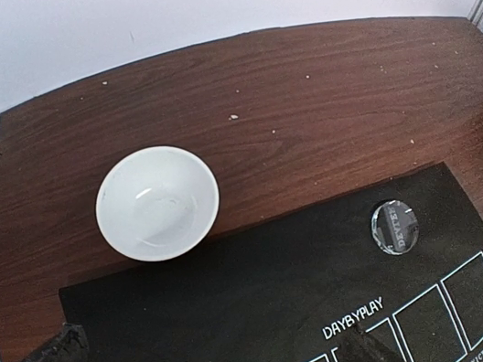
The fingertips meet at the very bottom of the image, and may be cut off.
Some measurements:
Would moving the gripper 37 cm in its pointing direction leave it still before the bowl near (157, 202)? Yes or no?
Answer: no
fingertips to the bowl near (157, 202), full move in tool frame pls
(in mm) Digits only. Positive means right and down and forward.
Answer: [-60, 61, 225]
